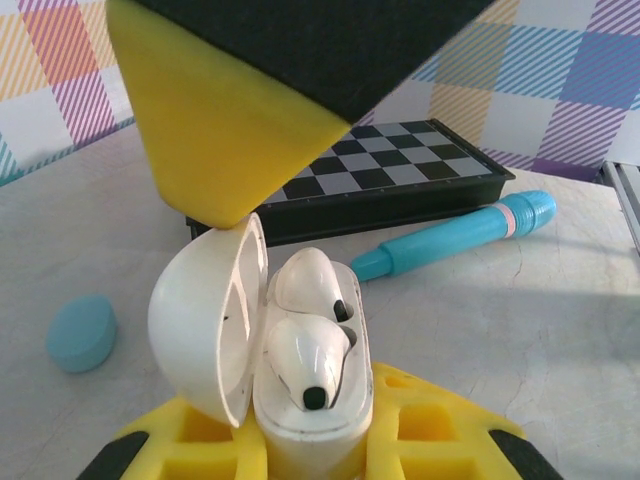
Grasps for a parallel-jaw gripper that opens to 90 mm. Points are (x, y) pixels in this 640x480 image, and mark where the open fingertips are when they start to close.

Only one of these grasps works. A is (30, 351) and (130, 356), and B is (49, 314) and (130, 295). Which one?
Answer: A

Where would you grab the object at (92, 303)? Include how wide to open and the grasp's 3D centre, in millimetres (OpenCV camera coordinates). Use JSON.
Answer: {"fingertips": [[41, 352], [131, 330]], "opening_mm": 62, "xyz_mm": [-171, 75, 294]}

